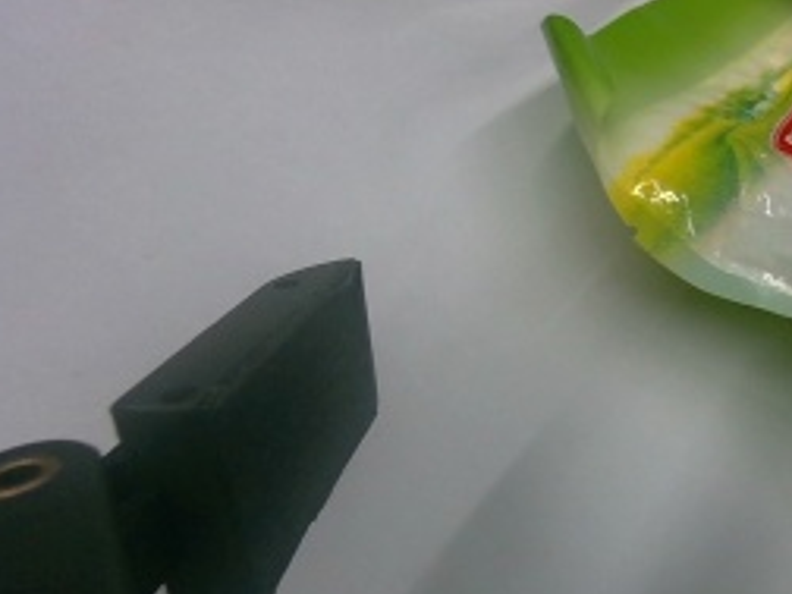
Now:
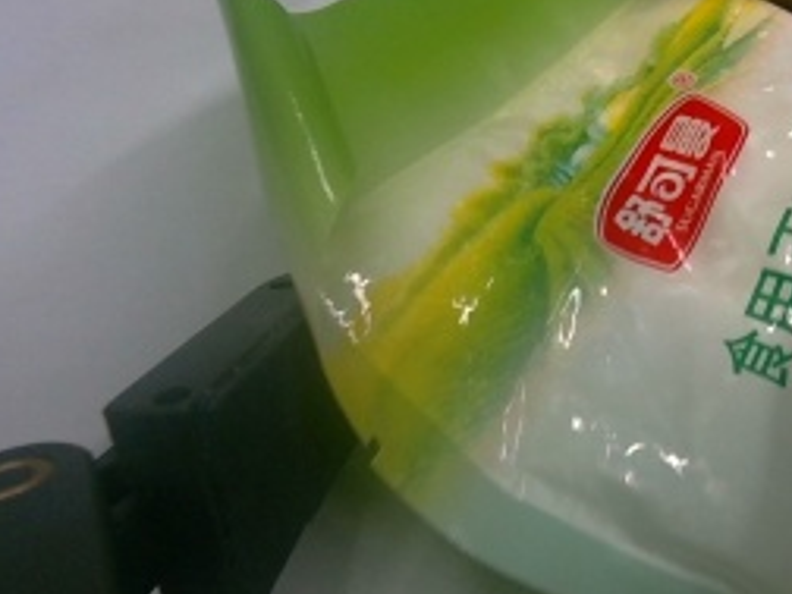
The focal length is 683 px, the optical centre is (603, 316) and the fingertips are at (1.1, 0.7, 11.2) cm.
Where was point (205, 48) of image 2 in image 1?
[532, 66]
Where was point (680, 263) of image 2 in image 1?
out of view
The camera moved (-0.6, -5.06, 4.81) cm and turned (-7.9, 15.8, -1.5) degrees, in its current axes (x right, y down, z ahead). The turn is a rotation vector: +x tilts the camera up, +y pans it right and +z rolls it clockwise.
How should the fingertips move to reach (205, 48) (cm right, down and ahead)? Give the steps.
In image 1: (532, 66)
Lens distortion: small
Without the rotation = (532, 66) rotated by (7.9, -15.8, 1.5) degrees = (328, -76)
Disparity in y = -76 − 48 = -124 px
Pixels from centre = -76 − 316 = -392 px
Depth = (focal length × move down − pixels from centre × move ahead) ÷ disparity = (683 × (-5.06) − (-392) × 4.81) ÷ (-124) = (-3455.98 − (-1885.52)) ÷ (-124) = -1570.46 ÷ (-124) = 12.7 cm
Right of the camera = (x − centre x) × depth ÷ focal length = (205 − 603) × 12.7 ÷ 683 = -7.4 cm
Down from the camera = (y − centre y) × depth ÷ focal length = (48 − 316) × 12.7 ÷ 683 = -5.0 cm
From the fingertips = (right, down, depth) − fingertips = (-7.4, -5.0, 12.7) − (1.1, 0.7, 11.2) = (-8.5, -5.7, 1.5) cm
Between the fingers? no
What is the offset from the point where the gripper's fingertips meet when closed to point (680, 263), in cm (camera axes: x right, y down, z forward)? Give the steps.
In image 1: out of view, so can't triangulate
Depth ≈ 9.4 cm
Right of the camera = (x − centre x) × depth ÷ focal length = (680 − 603) × 9.4 ÷ 683 = 1.1 cm
Down from the camera = (y − centre y) × depth ÷ focal length = (263 − 316) × 9.4 ÷ 683 = -0.7 cm
From the fingertips = (right, down, depth) − fingertips = (1.1, -0.7, 9.4) − (1.1, 0.7, 11.2) = (0.0, -1.4, -1.8) cm
Between the fingers? no
